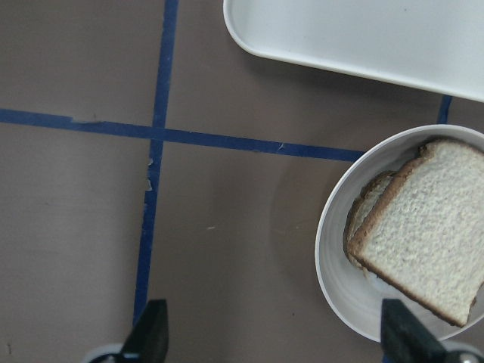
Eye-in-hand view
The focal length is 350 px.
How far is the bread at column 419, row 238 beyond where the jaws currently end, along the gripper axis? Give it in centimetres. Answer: Approx. 10.7 centimetres.
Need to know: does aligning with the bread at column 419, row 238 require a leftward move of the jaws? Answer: No.
